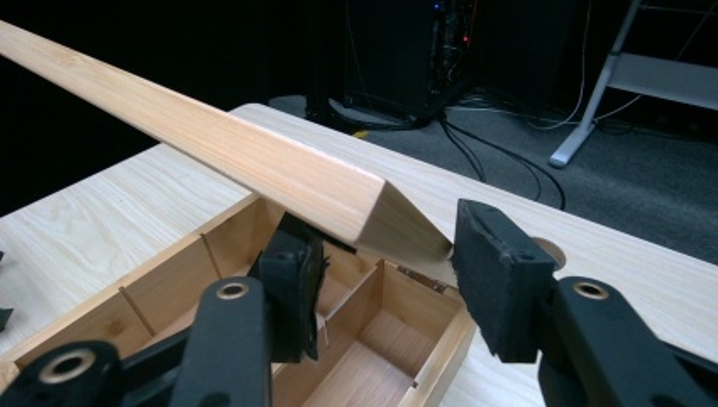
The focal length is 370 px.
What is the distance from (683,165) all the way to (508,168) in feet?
2.39

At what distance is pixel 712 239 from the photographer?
1.21 m

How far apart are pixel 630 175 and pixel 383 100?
1123 millimetres

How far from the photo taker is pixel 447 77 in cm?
191.2

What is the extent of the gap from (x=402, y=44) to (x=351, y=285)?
153.5cm

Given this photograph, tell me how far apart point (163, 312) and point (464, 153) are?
1.52 metres

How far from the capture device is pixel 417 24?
1568 millimetres

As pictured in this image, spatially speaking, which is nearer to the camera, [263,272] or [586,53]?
[263,272]

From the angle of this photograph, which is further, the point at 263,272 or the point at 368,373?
the point at 368,373

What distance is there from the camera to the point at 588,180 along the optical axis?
1.47m

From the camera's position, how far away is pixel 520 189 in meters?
1.44

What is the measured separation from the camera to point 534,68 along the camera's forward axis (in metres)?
1.81

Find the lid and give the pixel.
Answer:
(210, 143)

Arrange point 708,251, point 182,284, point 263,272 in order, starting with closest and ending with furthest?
1. point 263,272
2. point 182,284
3. point 708,251

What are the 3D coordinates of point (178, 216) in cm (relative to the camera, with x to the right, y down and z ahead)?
(-21.7, 1.6, 44.3)

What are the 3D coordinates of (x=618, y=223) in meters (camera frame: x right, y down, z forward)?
(0.914, 0.070, 1.282)

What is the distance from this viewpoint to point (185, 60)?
4.210 feet

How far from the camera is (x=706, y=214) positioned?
1.30 metres
